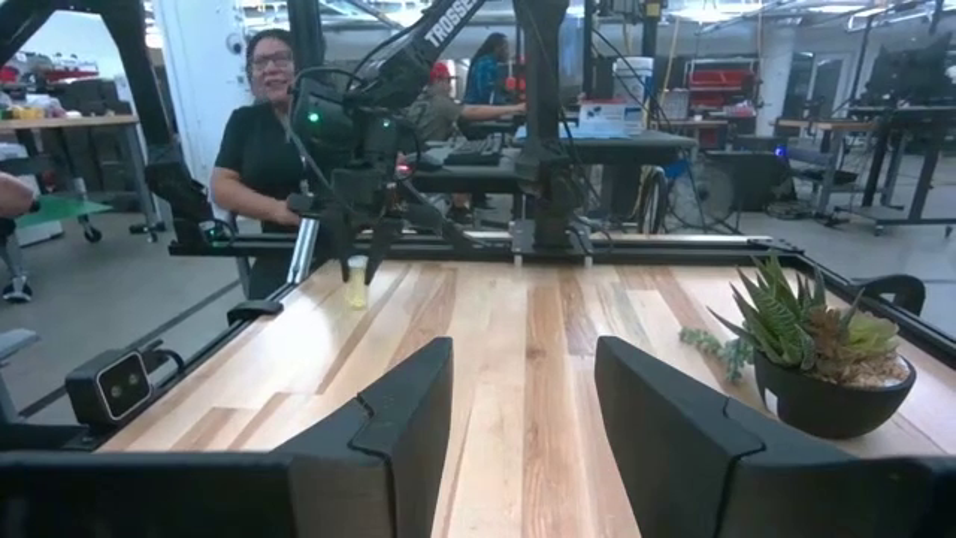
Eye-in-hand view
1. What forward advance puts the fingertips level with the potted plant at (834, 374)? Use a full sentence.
In the pointing direction, the distance still to close between the jaws and the potted plant at (834, 374) is 206mm.
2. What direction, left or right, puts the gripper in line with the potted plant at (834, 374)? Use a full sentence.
Measured against the claw, the potted plant at (834, 374) lies right.
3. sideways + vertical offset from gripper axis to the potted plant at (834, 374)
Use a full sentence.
The in-plane displacement from the gripper axis to the potted plant at (834, 374) amounts to 247mm to the right and 136mm down.
